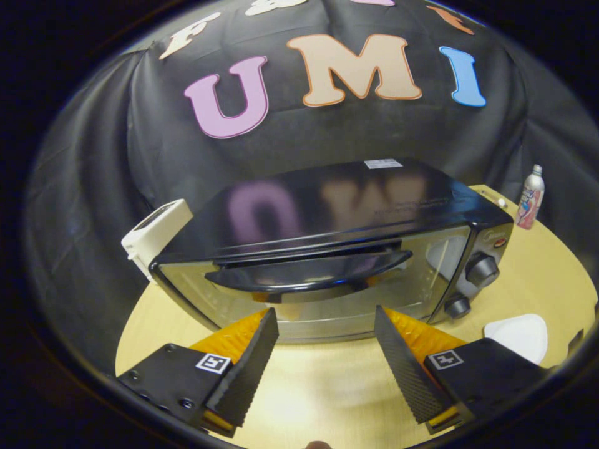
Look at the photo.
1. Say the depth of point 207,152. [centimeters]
59.4 cm.
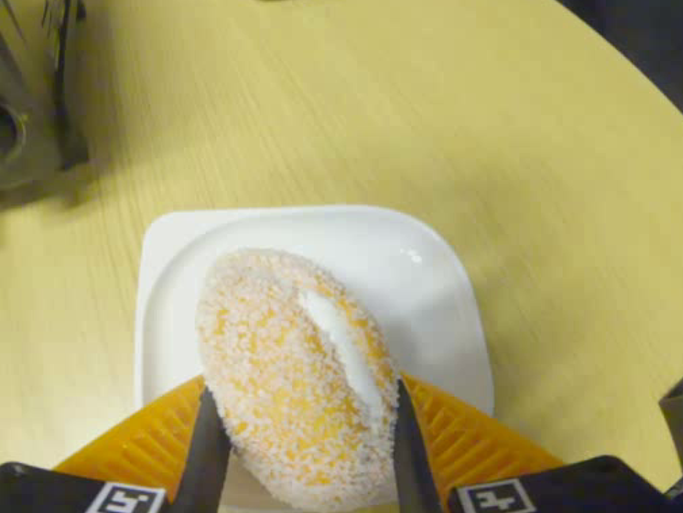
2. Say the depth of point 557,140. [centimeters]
25.0 cm.
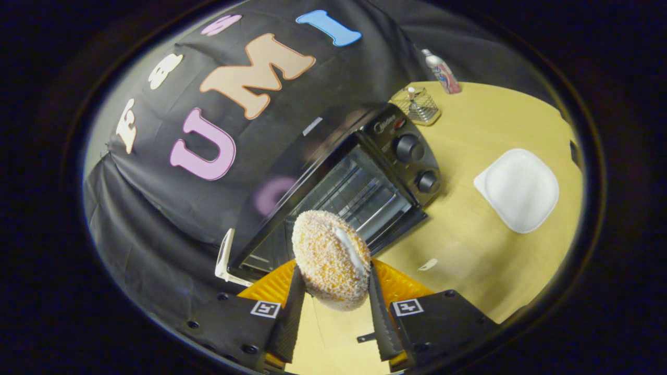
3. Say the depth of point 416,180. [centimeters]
20.5 cm.
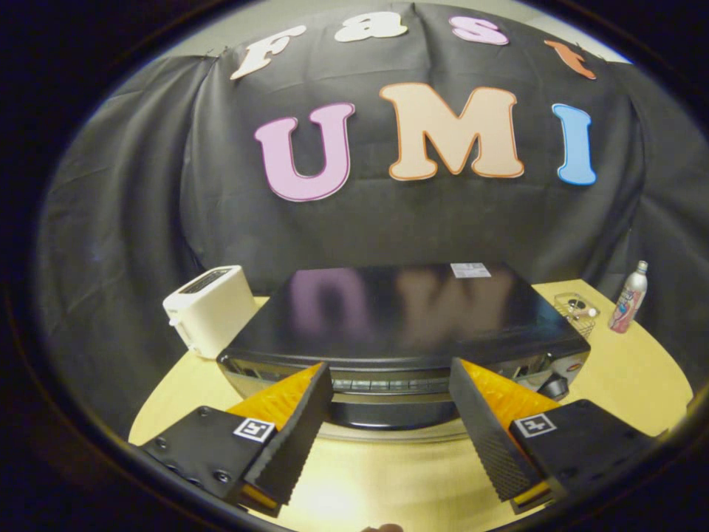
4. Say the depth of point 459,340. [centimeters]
17.5 cm.
